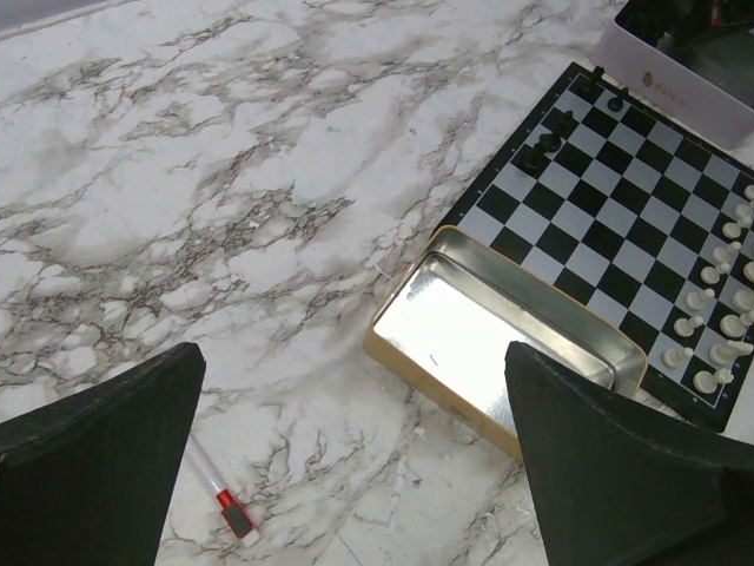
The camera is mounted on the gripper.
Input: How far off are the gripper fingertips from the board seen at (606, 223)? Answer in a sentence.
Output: The board is located 39.6 cm from the end effector's fingertips.
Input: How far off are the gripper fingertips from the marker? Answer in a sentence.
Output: The marker is located 25.3 cm from the end effector's fingertips.
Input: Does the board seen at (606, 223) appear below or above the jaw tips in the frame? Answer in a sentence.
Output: In the frame, the board seen at (606, 223) is above the jaw tips.
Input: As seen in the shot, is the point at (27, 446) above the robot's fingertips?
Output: No.
